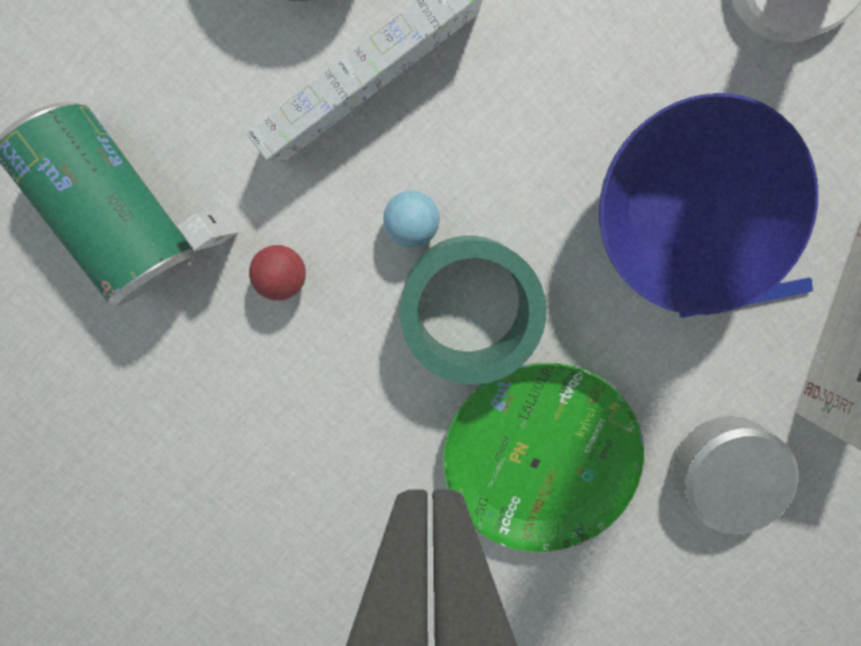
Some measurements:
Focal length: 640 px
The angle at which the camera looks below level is 78 deg.
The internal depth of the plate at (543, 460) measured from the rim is 17 mm.
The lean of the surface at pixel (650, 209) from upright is 90 deg.
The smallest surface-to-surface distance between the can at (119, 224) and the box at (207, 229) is 10 mm.
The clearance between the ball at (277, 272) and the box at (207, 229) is 22 mm.
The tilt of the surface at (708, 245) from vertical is 44 deg.
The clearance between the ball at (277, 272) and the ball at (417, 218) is 63 mm.
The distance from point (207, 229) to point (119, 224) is 54 mm.
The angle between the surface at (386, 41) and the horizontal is 0 deg.
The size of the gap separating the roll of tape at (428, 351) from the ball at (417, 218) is 6 mm.
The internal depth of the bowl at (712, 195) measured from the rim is 62 mm.
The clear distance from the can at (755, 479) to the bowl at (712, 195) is 104 mm.
